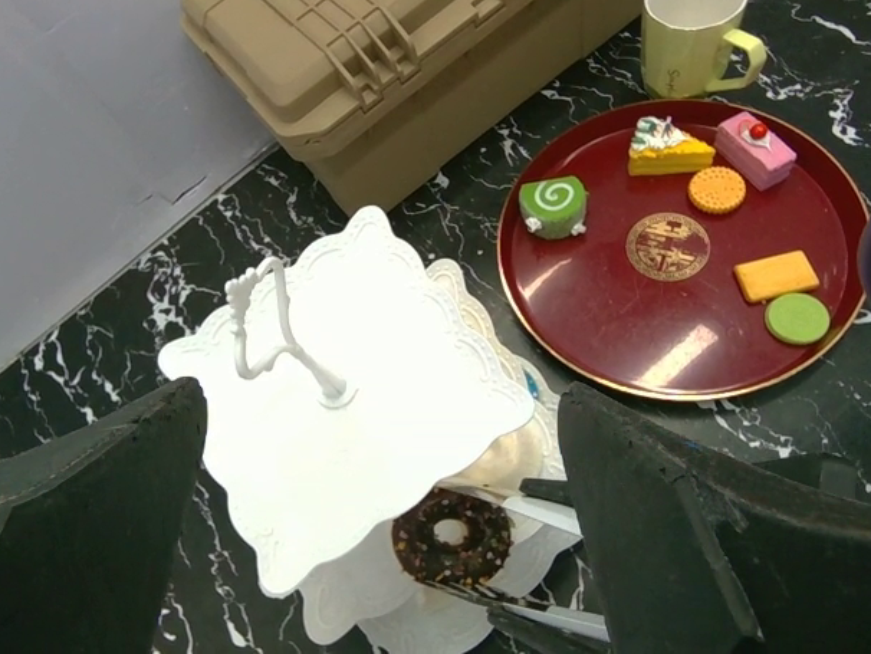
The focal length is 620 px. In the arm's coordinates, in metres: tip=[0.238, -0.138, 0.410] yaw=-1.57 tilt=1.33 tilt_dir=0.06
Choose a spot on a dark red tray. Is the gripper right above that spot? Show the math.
Dark red tray: at (666, 338)
Where the gripper would land: (483, 515)
Error right in the picture ~ 0.145 m
Error up in the picture ~ 0.162 m
Picture right, in the arm's axes = (cos(yaw), sin(yaw)) = (cos(-1.57), sin(-1.57)) = (0.001, -1.000)
Picture up, in the arm's axes = (-sin(yaw), cos(yaw)) = (1.000, 0.001)
Move = error right * picture right + error up * picture up = 0.145 * (0.001, -1.000) + 0.162 * (1.000, 0.001) = (0.162, -0.145) m
Goal = tip + move = (0.238, -0.138) + (0.162, -0.145) = (0.400, -0.283) m
Length of the move = sqrt(0.162**2 + (-0.145)**2) = 0.217 m
Lined up (within 0.02 m)? 0.217 >= 0.02, so no
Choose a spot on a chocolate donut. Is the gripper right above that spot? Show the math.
Chocolate donut: at (462, 564)
Where the gripper would land: (483, 515)
Error right in the picture ~ -0.014 m
Error up in the picture ~ -0.025 m
Picture right, in the arm's axes = (cos(yaw), sin(yaw)) = (cos(-1.57), sin(-1.57)) = (0.001, -1.000)
Picture up, in the arm's axes = (-sin(yaw), cos(yaw)) = (1.000, 0.001)
Move = error right * picture right + error up * picture up = -0.014 * (0.001, -1.000) + (-0.025) * (1.000, 0.001) = (-0.025, 0.014) m
Goal = tip + move = (0.238, -0.138) + (-0.025, 0.014) = (0.213, -0.124) m
Length of the move = sqrt((-0.025)**2 + 0.014**2) = 0.029 m
Lined up (within 0.02 m)? 0.029 >= 0.02, so no
